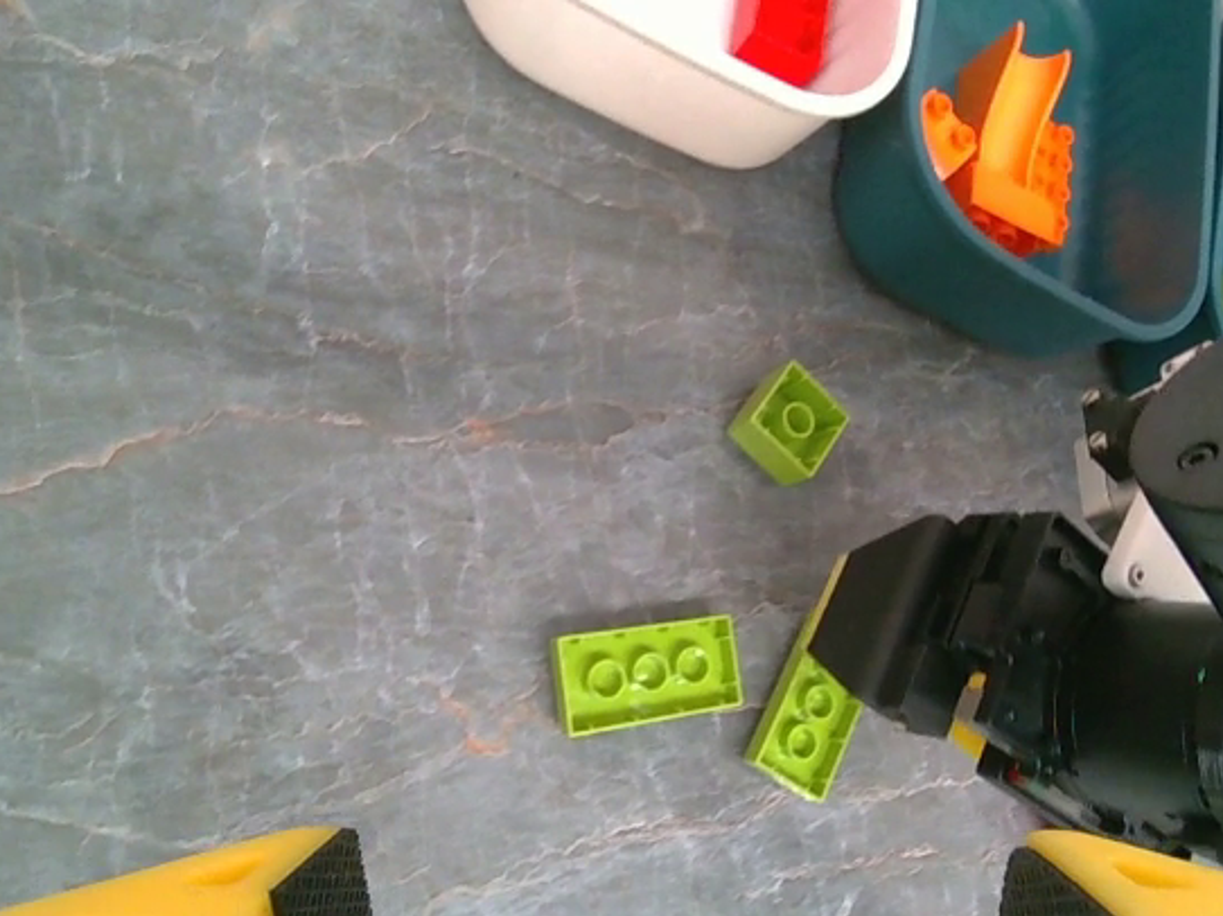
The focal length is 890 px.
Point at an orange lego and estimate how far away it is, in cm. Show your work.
Location: (951, 141)
Edge pixels: (934, 91), (960, 168)
Size in pixels = √((960 - 934)² + (168 - 91)²) = 81 px
Physical size ≈ 3.2 cm
Depth = focal length × physical size / size in pixels = 890 × 3.2 / 81 = 35.2 cm
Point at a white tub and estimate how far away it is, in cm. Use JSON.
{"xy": [650, 66], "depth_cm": 28.8}
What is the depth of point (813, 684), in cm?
31.9
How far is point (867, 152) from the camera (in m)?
0.34
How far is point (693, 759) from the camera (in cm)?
31.0
